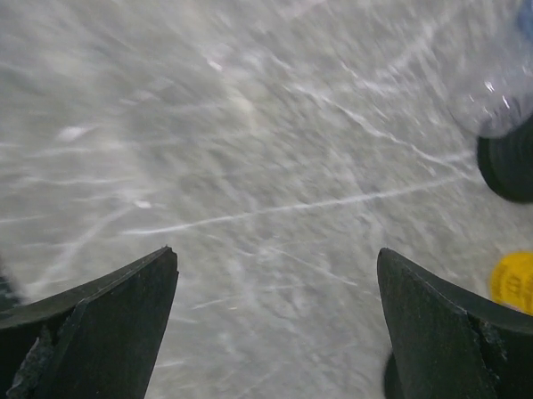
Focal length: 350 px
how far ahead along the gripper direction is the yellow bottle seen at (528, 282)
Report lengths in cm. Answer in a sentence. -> The forward distance from the fingertips along the gripper's axis to the yellow bottle seen at (528, 282) is 6.9 centimeters.
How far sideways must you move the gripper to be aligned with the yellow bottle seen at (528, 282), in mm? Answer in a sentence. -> Centering the tool tip on the yellow bottle seen at (528, 282) calls for a sideways translation of 217 millimeters to the right.
